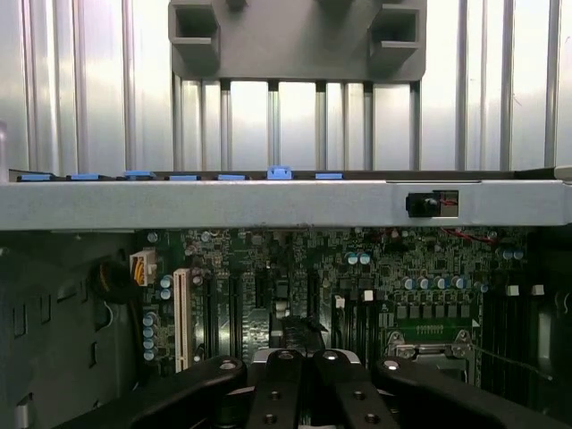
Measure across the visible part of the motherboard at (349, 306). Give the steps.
Real size ≈ 27.3 cm
Endpoints: (143, 306), (482, 306)
Apparent size = 482 - 143 = 339 px
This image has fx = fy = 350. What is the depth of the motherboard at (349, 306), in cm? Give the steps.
Depth = focal length * real size / apparent size = 350 * 27.3 / 339 = 28.2 cm
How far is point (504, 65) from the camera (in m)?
0.298
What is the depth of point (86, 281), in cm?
21.2
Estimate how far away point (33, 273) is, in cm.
16.5
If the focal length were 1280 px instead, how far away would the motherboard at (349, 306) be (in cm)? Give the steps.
Depth = focal length * real size / apparent size = 1280 * 27.3 / 339 = 103.1 cm
